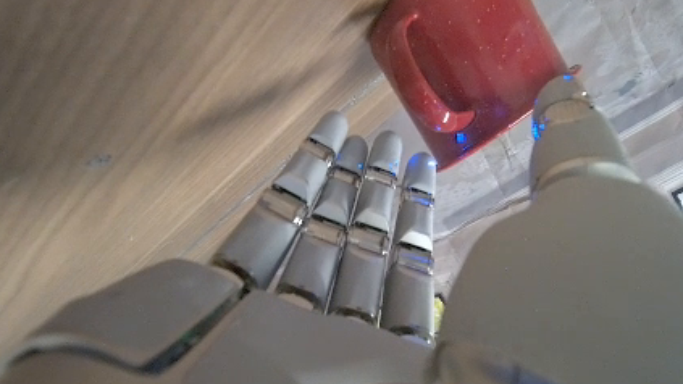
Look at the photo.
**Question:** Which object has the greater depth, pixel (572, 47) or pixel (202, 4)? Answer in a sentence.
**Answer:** Pixel (572, 47) is deeper.

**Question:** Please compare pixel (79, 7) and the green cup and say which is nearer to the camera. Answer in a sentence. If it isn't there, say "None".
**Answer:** None

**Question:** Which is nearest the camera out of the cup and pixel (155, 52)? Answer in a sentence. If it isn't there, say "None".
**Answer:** Pixel (155, 52) is nearer.

